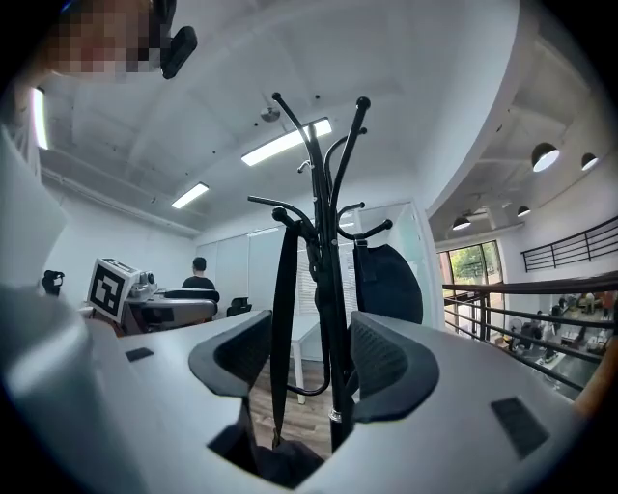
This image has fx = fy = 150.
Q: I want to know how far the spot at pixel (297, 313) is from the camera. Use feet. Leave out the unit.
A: 7.6
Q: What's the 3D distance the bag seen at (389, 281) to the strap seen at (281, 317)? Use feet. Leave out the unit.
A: 0.6
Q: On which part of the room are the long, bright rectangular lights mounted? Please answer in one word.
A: Ceiling
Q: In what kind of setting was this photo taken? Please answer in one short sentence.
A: It was taken indoors, in what looks like an office or workspace.
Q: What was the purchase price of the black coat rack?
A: The photo cannot show that.
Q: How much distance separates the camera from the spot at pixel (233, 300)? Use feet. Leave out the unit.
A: 7.0
